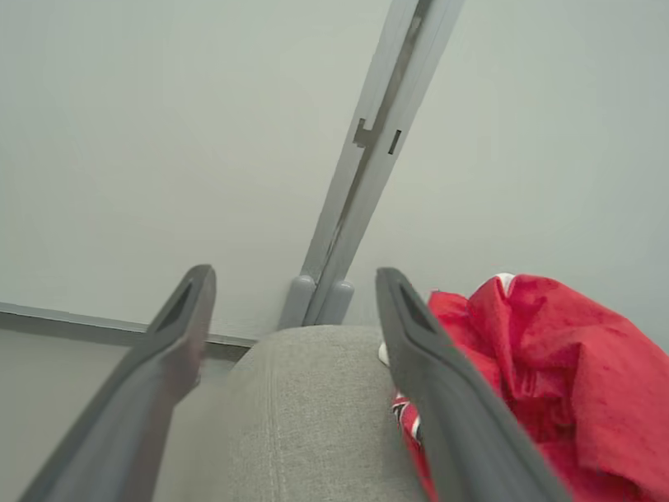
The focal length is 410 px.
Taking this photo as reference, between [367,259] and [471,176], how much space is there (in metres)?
0.200

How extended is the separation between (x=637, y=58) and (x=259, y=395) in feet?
2.159

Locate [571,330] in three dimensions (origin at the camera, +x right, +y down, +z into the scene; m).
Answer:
(0.139, 0.047, 0.255)

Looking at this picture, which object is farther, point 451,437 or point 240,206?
point 240,206

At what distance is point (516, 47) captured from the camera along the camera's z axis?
0.567 meters

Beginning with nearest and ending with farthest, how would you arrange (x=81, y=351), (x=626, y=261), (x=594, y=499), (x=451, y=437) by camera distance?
(x=451, y=437), (x=594, y=499), (x=81, y=351), (x=626, y=261)

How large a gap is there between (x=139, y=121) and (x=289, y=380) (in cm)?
40.7

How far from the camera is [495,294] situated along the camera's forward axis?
0.288 metres

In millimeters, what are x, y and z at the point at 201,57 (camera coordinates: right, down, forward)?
(-167, -244, 507)

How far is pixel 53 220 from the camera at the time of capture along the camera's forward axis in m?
0.567

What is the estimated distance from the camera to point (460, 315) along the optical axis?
0.328m

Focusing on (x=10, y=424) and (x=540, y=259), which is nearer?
(x=10, y=424)

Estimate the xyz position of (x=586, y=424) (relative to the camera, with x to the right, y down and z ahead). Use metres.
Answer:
(0.130, 0.090, 0.219)

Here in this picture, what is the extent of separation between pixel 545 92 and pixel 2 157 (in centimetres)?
75.7

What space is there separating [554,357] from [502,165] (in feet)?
1.483

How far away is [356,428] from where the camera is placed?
29.8cm

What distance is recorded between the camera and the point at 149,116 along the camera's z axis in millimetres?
527

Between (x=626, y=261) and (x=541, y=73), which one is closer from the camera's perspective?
(x=541, y=73)

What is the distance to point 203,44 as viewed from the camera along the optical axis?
1.642 ft

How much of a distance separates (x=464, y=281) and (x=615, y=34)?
0.400m

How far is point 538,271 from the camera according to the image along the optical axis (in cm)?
75.8

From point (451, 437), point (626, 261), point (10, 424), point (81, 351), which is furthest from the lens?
point (626, 261)

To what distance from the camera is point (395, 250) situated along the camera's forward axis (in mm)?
693
